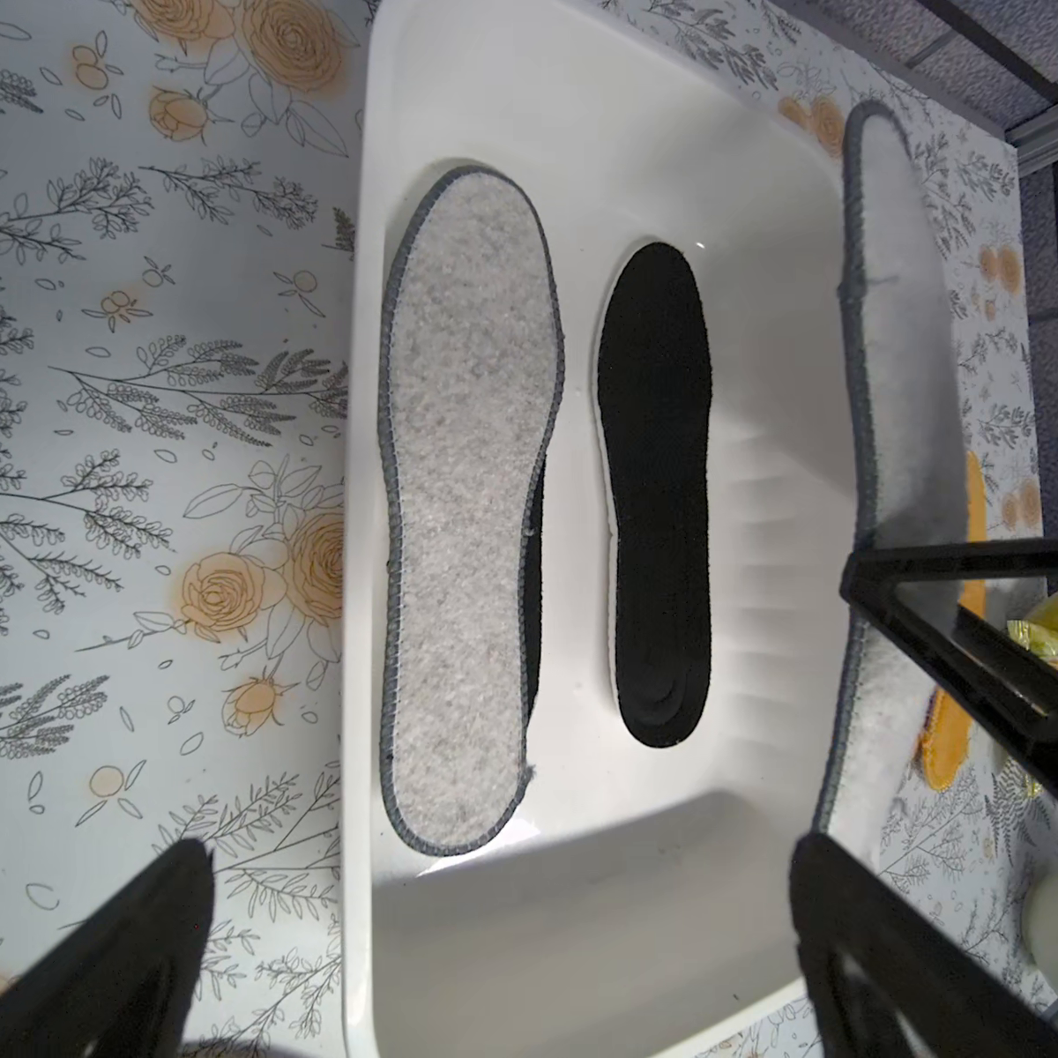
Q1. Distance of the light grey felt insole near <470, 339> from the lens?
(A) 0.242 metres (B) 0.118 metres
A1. A

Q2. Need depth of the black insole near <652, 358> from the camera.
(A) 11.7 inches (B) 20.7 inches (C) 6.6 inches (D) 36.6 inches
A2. A

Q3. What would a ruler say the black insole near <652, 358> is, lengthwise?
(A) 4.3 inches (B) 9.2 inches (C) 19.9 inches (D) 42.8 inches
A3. B

